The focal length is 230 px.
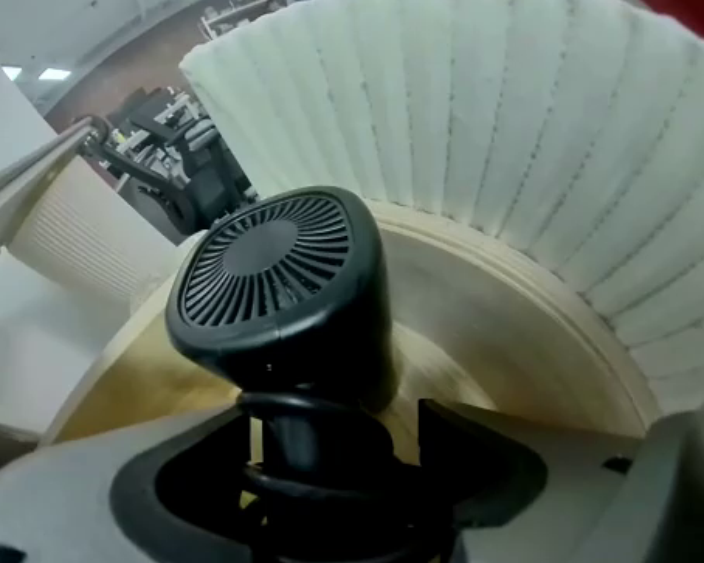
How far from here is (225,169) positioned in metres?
1.047

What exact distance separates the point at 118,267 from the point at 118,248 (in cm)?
4.6

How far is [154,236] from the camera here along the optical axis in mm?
584

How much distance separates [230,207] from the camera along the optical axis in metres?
1.190

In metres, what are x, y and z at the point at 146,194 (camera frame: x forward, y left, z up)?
(0.922, 1.057, 0.467)

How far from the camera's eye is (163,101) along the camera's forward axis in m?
2.132

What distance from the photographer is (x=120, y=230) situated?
427 mm

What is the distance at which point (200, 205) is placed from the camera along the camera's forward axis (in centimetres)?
106.4

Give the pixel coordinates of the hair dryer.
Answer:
(279, 283)

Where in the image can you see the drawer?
(538, 346)

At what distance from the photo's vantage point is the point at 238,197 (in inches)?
46.86

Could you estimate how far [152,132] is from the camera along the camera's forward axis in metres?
1.125

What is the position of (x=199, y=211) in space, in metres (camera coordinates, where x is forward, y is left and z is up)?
(1.068, 0.801, 0.378)
